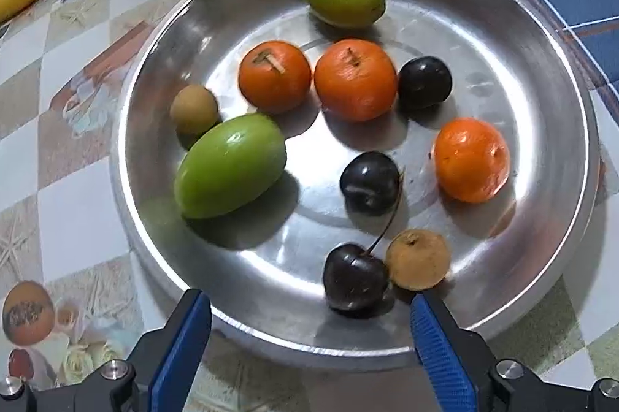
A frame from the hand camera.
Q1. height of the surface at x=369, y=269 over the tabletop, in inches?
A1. Around 0.8 inches

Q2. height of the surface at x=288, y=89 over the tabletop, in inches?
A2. Around 0.9 inches

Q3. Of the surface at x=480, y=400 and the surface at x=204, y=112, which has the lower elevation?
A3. The surface at x=204, y=112

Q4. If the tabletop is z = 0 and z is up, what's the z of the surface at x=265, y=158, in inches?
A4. Around 1.0 inches

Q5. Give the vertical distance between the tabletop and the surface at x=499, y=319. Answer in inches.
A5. Around 1.3 inches

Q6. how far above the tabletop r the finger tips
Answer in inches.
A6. Around 1.3 inches

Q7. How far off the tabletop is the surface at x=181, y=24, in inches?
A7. Around 1.0 inches

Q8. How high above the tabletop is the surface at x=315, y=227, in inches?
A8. Around 0.0 inches

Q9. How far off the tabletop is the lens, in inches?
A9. Around 6.5 inches

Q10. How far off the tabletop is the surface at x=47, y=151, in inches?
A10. Around 0.0 inches

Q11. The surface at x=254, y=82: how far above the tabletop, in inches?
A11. Around 1.0 inches

